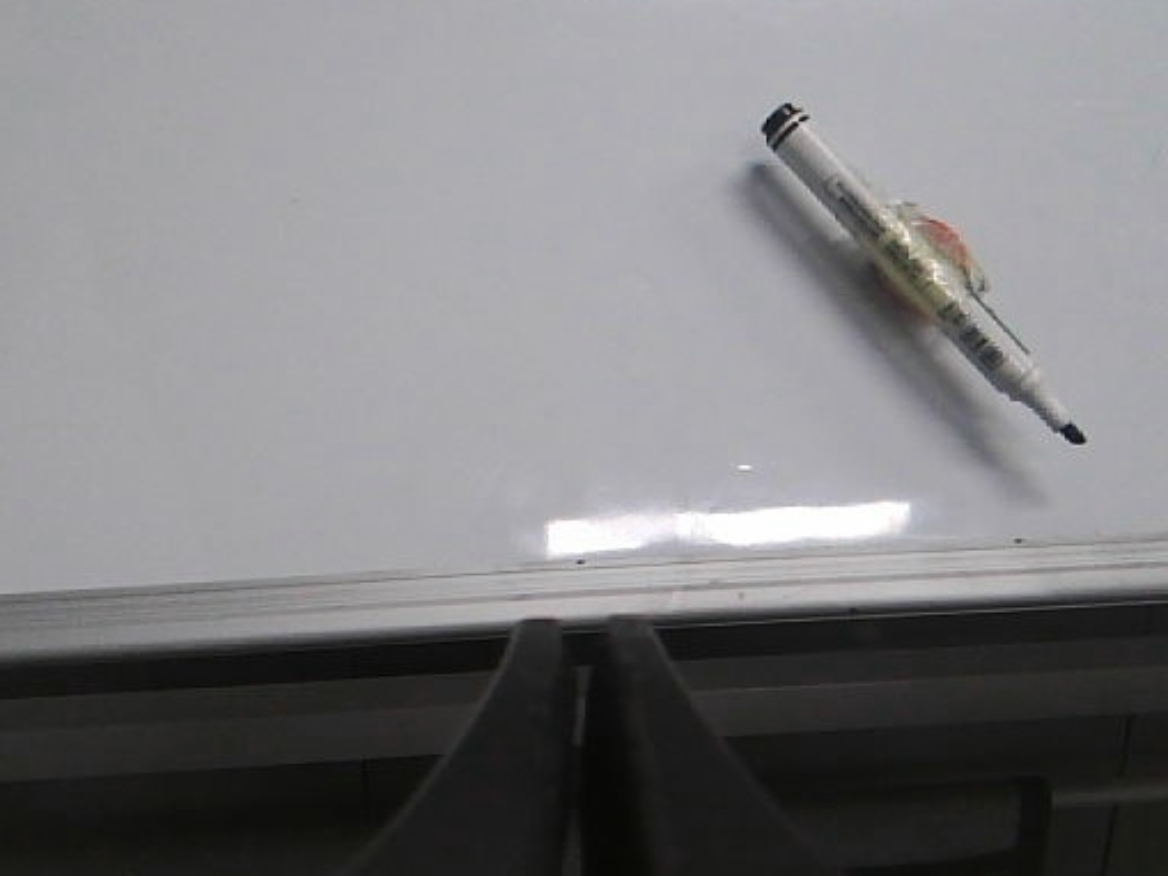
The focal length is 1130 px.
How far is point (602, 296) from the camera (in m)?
0.357
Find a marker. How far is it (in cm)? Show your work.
Location: (919, 253)
Opposite edges: (776, 112), (1042, 378)
Apparent size = √((1042 − 776)² + (378 − 112)²) = 376 px
Real size ≈ 11.4 cm
Depth = focal length × real size ÷ apparent size = 1130 × 11.4 ÷ 376 = 34.3 cm
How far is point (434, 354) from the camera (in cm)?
34.8
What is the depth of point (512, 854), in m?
0.072
